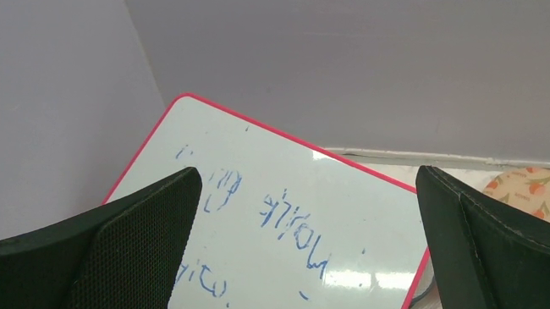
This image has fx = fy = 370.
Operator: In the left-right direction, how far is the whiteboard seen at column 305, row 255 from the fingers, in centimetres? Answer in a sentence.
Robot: Relative to the jaws, the side-to-side position of the whiteboard is 1.4 centimeters to the left.
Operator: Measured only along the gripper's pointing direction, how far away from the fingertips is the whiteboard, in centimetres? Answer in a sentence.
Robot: The axial distance from the jaws to the whiteboard is 7.2 centimeters.
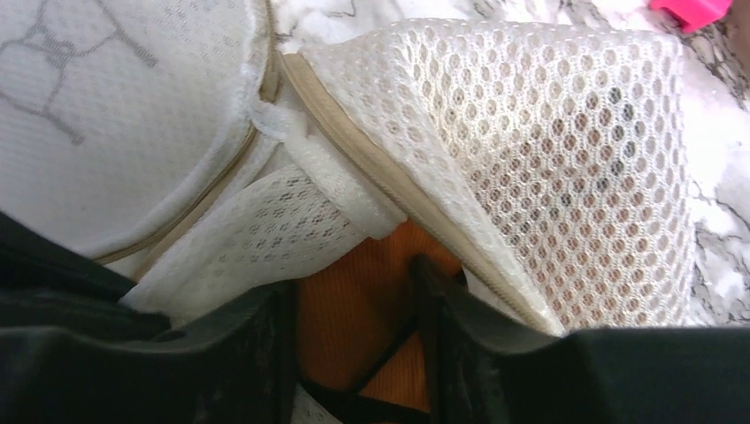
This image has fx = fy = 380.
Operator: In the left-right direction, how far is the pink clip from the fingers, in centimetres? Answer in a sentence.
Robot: Relative to the jaws, the side-to-side position of the pink clip is 14.5 centimeters to the right.
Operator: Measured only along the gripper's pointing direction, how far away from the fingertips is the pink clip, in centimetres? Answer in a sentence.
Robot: The axial distance from the jaws to the pink clip is 8.7 centimeters.
